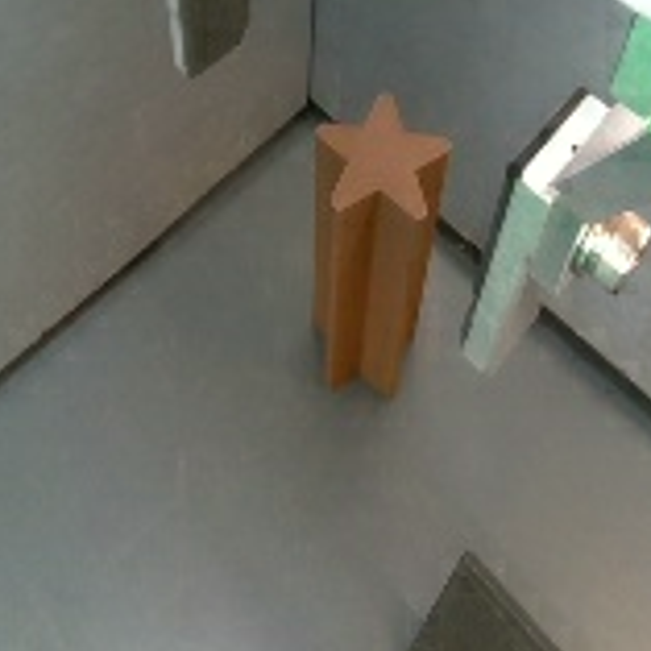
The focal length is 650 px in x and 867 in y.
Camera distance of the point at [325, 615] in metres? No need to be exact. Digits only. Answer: 0.28
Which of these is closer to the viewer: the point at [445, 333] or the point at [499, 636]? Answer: point at [499, 636]
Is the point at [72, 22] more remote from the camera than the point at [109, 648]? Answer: Yep.
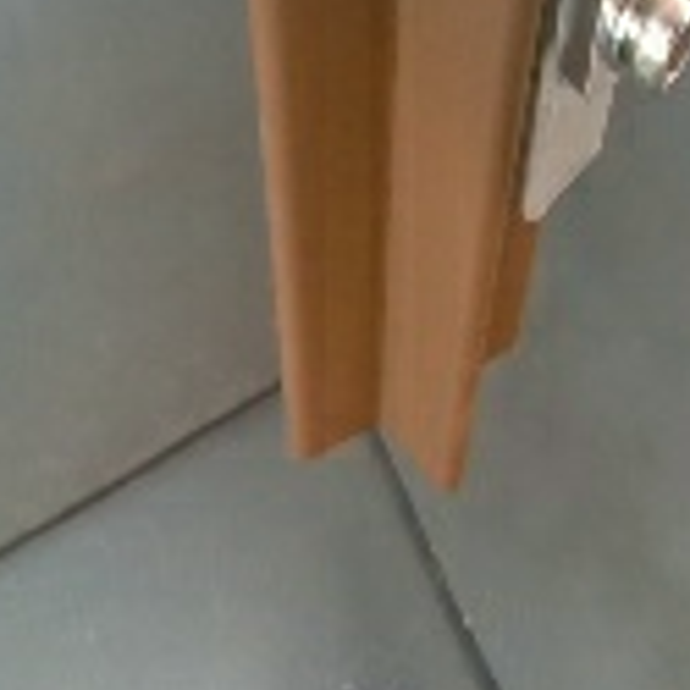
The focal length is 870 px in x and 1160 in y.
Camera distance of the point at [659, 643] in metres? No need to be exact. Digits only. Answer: 0.33
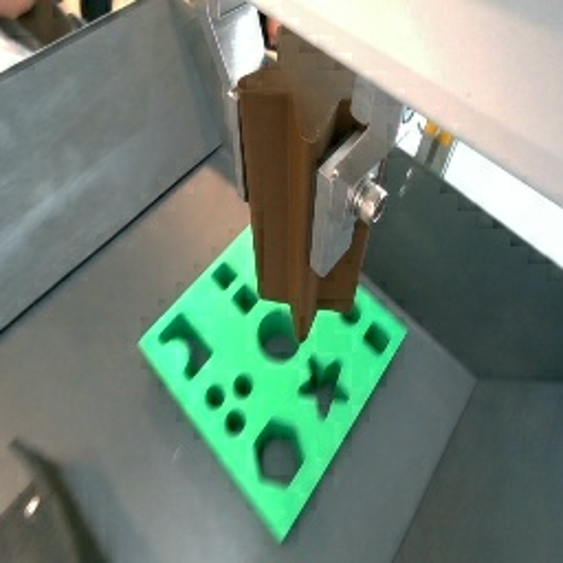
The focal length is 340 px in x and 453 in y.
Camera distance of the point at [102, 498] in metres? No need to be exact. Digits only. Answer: 0.38
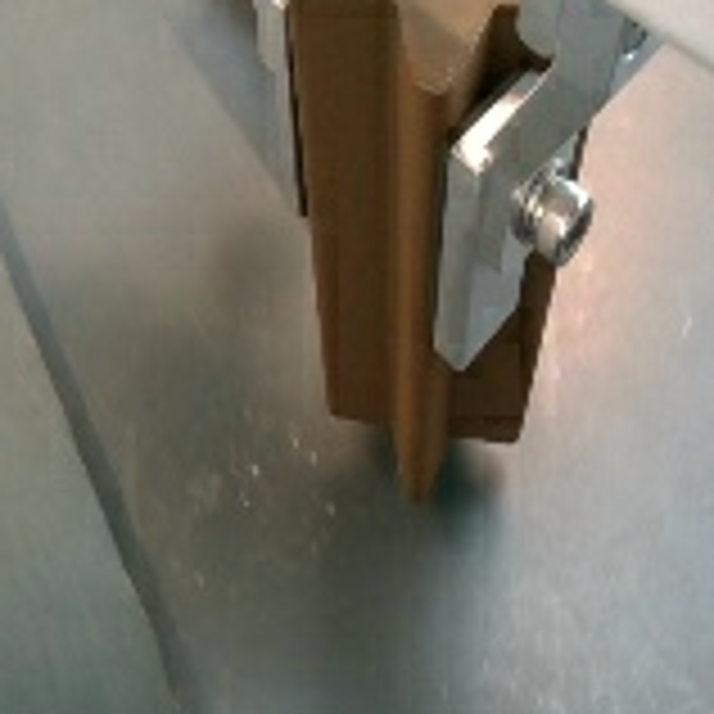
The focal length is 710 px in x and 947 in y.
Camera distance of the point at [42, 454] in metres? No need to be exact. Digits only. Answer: 0.19
